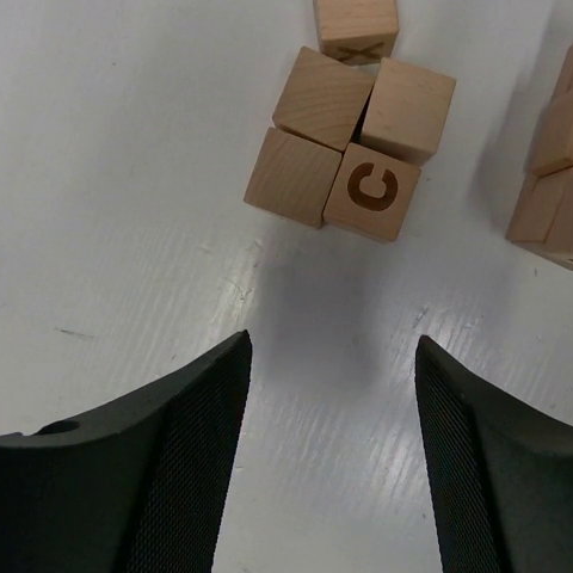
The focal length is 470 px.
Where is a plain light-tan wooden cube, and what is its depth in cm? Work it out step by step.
Pixel: (325, 94)
Edge pixels: (285, 84), (361, 116)
Size in pixels = sqrt((361 - 285)^2 + (116 - 84)^2) = 82 px
True size: about 3.1 cm
Distance from the camera = focal length * true size / size in pixels = 470 * 3.1 / 82 = 17.8 cm
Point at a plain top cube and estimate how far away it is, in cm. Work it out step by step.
Pixel: (357, 30)
Edge pixels: (318, 32), (398, 32)
Size in pixels = 398 - 318 = 80 px
True size: about 3.0 cm
Distance from the camera = focal length * true size / size in pixels = 470 * 3.0 / 80 = 17.6 cm
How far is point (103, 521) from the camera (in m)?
0.064
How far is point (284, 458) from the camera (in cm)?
21.4
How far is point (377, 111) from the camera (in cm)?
17.5
